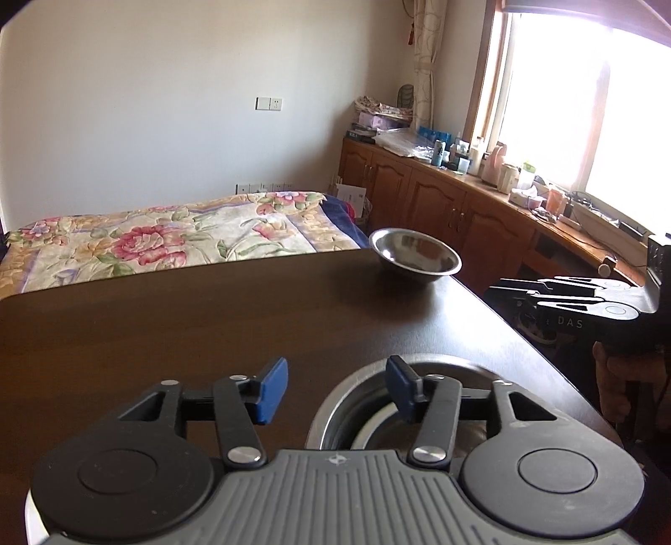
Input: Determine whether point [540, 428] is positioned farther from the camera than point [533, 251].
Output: No.
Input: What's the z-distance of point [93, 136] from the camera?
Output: I'd say 1.32 m.
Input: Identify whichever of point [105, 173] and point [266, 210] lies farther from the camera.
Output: Point [105, 173] lies farther out.
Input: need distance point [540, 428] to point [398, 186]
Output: Around 1.80 m, point to point.
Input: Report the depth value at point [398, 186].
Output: 1.74 m from the camera.
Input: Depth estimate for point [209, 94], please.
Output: It's 1.58 m away.
